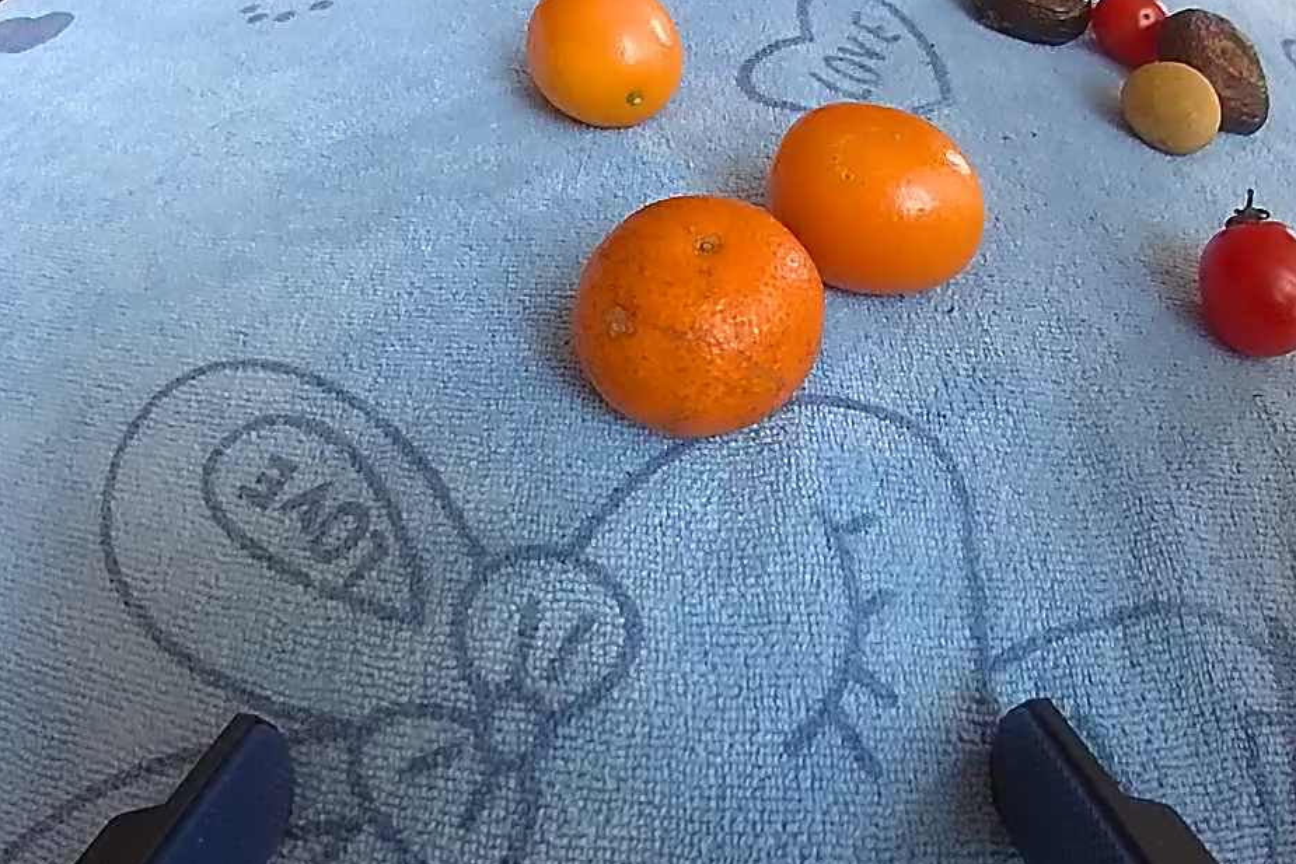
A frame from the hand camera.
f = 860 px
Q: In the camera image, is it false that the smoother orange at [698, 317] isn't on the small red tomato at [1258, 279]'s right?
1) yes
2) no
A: 2) no
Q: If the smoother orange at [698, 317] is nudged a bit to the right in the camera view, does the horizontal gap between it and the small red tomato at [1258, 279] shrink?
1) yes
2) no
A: 1) yes
